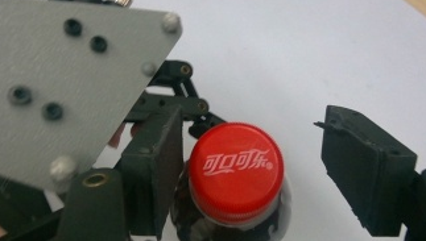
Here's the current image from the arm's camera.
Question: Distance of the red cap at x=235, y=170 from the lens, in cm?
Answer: 8.7 centimetres.

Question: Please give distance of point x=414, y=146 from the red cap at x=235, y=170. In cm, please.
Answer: 29.3 centimetres.

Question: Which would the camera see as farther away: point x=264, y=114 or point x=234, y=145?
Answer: Point x=264, y=114.

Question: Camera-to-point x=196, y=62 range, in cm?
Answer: 34.5 centimetres.

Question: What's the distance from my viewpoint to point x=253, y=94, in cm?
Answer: 32.5 centimetres.

